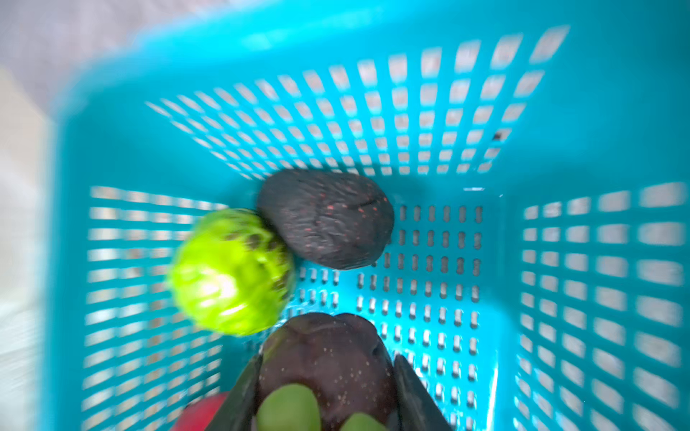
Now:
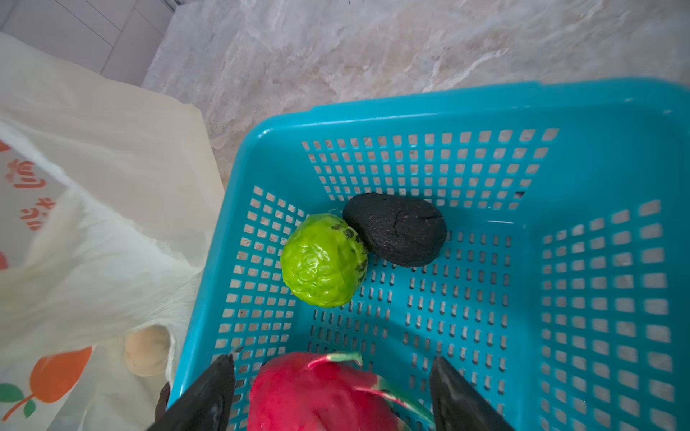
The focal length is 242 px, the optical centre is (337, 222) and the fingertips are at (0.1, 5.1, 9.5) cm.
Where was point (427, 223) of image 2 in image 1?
[361, 213]
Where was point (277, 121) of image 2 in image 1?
[98, 74]
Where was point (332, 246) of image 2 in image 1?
[227, 268]
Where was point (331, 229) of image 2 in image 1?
[223, 241]
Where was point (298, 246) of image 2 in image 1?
[181, 272]
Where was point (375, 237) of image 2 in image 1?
[292, 240]
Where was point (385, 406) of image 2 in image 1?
out of view
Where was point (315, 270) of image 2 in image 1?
[211, 303]
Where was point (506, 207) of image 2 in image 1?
[475, 170]
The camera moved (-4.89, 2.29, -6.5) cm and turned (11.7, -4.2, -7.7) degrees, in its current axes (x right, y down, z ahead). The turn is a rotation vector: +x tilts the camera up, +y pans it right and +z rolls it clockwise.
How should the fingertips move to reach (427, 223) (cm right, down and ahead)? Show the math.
In image 1: (361, 213)
Lens distortion: small
Without the rotation = (361, 213) rotated by (-11.7, 4.2, 7.7) degrees = (377, 267)
Shift in x = 377 − 427 = -50 px
Pixels from centre = 377 − 337 = 40 px
Depth = (focal length × move right − pixels from centre × move ahead) ÷ shift = (242 × (-4.89) − 40 × (-6.5)) ÷ (-50) = (-1183.38 − (-260)) ÷ (-50) = -923.38 ÷ (-50) = 18.5 cm
Right of the camera = (x − centre x) × depth ÷ focal length = (427 − 337) × 18.5 ÷ 242 = 6.9 cm
Down from the camera = (y − centre y) × depth ÷ focal length = (223 − 222) × 18.5 ÷ 242 = 0.1 cm
Offset = (right, down, depth) − fingertips = (6.9, 0.1, 18.5) − (0.1, 5.1, 9.5) = (6.8, -5.0, 9.0) cm
Between the fingers? no
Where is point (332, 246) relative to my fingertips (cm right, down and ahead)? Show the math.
In image 1: (227, 268)
Lens distortion: small
Without the rotation = (227, 268) rotated by (-11.7, 4.2, 7.7) degrees = (234, 305)
Shift in x = 234 − 332 = -98 px
Pixels from centre = 234 − 337 = -103 px
Depth = (focal length × move right − pixels from centre × move ahead) ÷ shift = (242 × (-4.89) − (-103) × (-6.5)) ÷ (-98) = (-1183.38 − 669.5) ÷ (-98) = -1852.88 ÷ (-98) = 18.9 cm
Right of the camera = (x − centre x) × depth ÷ focal length = (332 − 337) × 18.9 ÷ 242 = -0.4 cm
Down from the camera = (y − centre y) × depth ÷ focal length = (246 − 222) × 18.9 ÷ 242 = 1.9 cm
Offset = (right, down, depth) − fingertips = (-0.4, 1.9, 18.9) − (0.1, 5.1, 9.5) = (-0.5, -3.2, 9.4) cm
Between the fingers? no
